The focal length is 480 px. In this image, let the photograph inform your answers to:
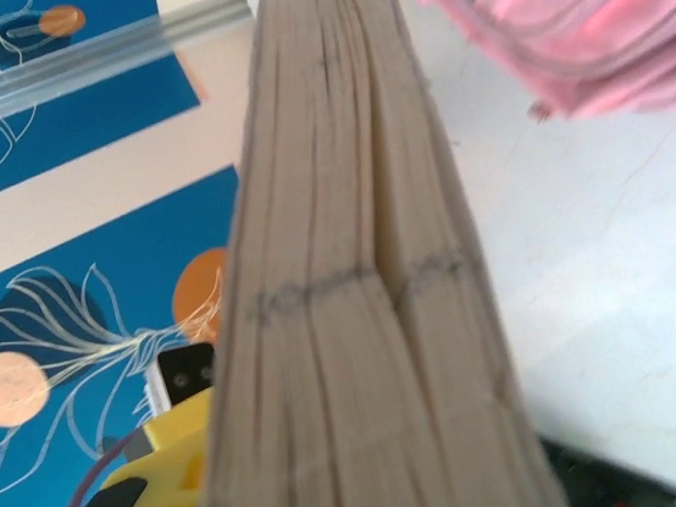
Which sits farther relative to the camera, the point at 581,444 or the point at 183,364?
the point at 581,444

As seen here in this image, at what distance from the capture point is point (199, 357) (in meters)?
0.30

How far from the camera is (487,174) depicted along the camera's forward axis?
1.364 ft

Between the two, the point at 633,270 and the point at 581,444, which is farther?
the point at 581,444

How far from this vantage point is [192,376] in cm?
29.1

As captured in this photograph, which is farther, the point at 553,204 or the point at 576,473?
the point at 576,473

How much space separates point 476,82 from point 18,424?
0.72 m

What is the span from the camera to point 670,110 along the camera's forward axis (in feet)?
0.84

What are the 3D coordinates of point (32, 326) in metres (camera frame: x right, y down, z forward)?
(-0.437, 0.105, 0.660)

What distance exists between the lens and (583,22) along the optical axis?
19.9cm

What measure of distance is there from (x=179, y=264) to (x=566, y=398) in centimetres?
53.8

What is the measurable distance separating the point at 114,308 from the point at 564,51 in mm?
662

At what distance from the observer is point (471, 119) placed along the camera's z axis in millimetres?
399

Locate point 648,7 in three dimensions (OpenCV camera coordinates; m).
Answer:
(0.112, -0.089, 0.176)

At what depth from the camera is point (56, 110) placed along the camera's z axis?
0.70m

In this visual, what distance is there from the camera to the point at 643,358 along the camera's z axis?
1.176ft

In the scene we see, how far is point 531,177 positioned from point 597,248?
0.231ft

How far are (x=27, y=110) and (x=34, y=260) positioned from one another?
0.23 meters

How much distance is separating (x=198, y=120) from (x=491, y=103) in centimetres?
51.8

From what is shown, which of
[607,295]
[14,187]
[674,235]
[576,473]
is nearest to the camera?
[674,235]

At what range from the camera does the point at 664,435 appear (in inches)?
14.88

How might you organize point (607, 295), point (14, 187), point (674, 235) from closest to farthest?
1. point (674, 235)
2. point (607, 295)
3. point (14, 187)

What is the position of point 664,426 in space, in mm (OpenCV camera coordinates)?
(250, 133, 374)
